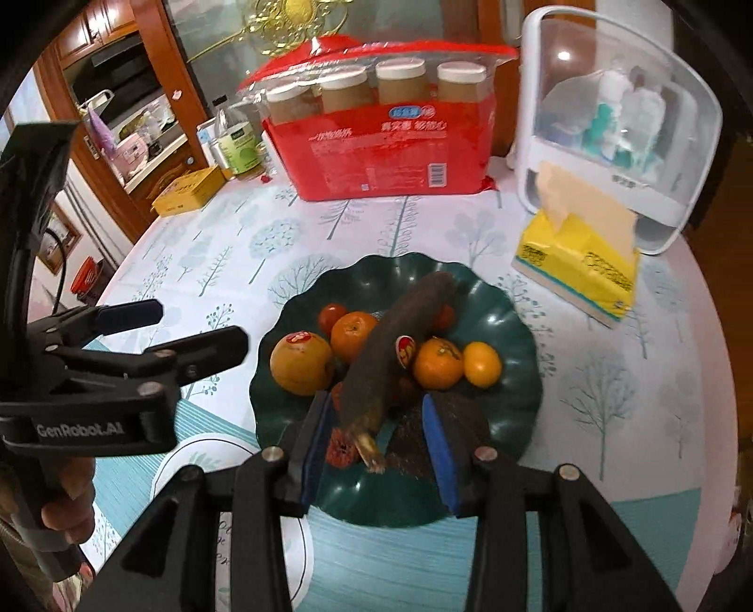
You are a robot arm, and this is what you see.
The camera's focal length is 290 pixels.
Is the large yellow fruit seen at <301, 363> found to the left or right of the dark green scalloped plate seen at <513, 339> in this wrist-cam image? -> left
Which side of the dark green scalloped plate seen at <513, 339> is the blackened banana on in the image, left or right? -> left
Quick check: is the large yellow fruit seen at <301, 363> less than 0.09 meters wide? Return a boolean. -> true
